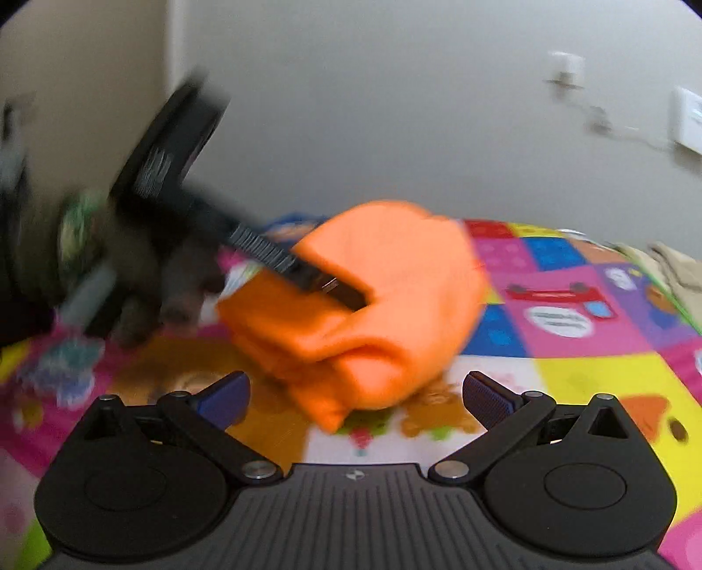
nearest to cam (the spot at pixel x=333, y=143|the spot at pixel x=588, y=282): the spot at pixel x=588, y=282
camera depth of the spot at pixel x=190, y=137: 14.3 cm
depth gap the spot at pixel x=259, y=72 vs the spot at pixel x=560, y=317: 56.5 cm
